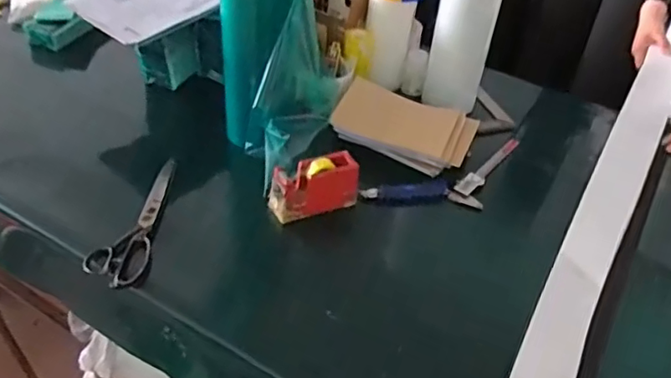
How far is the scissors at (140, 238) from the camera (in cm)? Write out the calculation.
Opposite edges: (176, 163), (84, 272)
True size parallel to the image plane ≈ 22.0 cm
Size in the image = √((176 - 84)² + (272 - 163)²) = 143 px
Focal length ≈ 570 px
Depth = focal length × true size / size in the image = 570 × 22.0 / 143 = 87.7 cm
